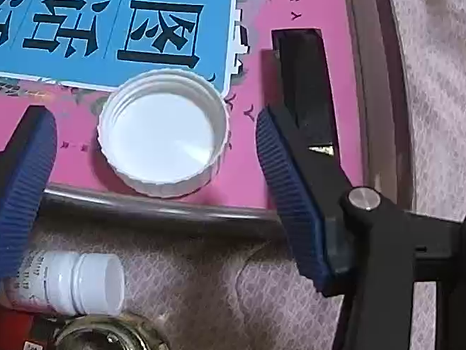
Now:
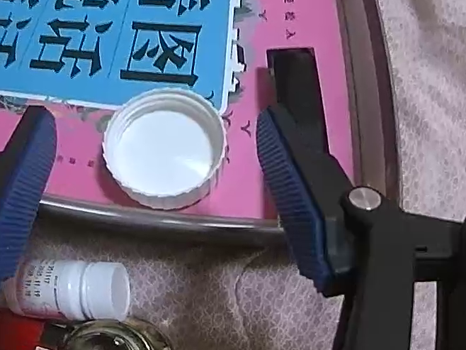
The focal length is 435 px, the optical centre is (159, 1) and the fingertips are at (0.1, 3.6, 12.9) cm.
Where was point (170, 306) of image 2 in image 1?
[167, 300]
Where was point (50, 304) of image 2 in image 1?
[39, 297]
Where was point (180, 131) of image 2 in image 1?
[180, 114]
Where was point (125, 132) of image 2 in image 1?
[122, 114]
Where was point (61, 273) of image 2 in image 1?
[51, 264]
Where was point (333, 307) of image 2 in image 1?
[337, 305]
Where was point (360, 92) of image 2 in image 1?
[368, 77]
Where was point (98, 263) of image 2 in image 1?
[91, 254]
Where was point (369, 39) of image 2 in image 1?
[378, 21]
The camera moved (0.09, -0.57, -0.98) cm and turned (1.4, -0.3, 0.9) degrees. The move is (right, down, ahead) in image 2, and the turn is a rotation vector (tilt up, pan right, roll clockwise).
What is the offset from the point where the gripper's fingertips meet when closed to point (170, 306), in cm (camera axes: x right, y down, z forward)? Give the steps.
Same point in image 1: (167, 300)
Lens distortion: too large to triangulate
Depth by eye ≈ 14.5 cm
Right of the camera ≈ 0.4 cm
Down from the camera ≈ 12.3 cm
Offset = (right, down, depth) − fingertips = (0.4, 12.3, 14.5) − (0.1, 3.6, 12.9) = (0.3, 8.7, 1.6) cm
Is that point where the fingertips would close? no
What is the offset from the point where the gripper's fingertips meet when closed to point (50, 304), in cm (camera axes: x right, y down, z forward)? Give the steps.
Same point in image 1: (39, 297)
Lens distortion: too large to triangulate
Depth by eye ≈ 13.3 cm
Right of the camera ≈ -4.2 cm
Down from the camera ≈ 11.5 cm
Offset = (right, down, depth) − fingertips = (-4.2, 11.5, 13.3) − (0.1, 3.6, 12.9) = (-4.3, 7.9, 0.4) cm
Is that point where the fingertips would close? no
